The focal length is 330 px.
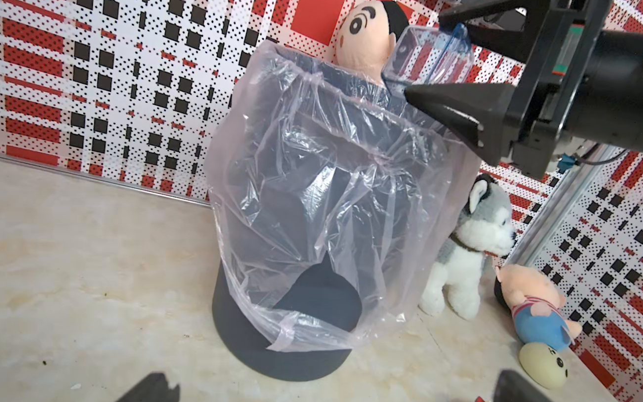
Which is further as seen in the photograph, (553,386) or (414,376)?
(553,386)

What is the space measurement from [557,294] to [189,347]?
664 mm

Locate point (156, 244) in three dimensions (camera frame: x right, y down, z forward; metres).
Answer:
(-0.229, 0.057, 0.470)

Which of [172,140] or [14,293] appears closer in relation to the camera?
[14,293]

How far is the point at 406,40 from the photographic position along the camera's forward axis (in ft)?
0.864

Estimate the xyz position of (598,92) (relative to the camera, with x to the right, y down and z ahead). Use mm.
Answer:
(149, -55, 176)

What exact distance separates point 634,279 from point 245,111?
2.660ft

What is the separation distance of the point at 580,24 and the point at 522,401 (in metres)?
0.193

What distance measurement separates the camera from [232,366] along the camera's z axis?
1.188 feet

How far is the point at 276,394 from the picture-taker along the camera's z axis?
1.164 ft

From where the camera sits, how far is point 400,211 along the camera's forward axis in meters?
0.249

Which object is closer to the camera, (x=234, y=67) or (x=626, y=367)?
(x=234, y=67)

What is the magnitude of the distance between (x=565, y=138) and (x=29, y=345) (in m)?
0.453

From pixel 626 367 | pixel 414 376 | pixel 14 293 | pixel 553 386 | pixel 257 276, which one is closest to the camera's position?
pixel 257 276

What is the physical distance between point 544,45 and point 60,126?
2.111ft

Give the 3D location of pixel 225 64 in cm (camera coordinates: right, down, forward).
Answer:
(-15.5, -20.6, 54.4)

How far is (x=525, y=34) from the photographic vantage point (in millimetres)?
228

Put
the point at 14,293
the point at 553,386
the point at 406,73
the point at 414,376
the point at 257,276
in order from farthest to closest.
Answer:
the point at 553,386 → the point at 414,376 → the point at 14,293 → the point at 257,276 → the point at 406,73

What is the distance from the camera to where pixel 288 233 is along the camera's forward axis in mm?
255

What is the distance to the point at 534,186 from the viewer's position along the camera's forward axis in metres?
0.781

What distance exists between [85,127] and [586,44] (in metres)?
0.641

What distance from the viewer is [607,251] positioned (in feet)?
2.303

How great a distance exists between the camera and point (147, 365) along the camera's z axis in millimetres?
331
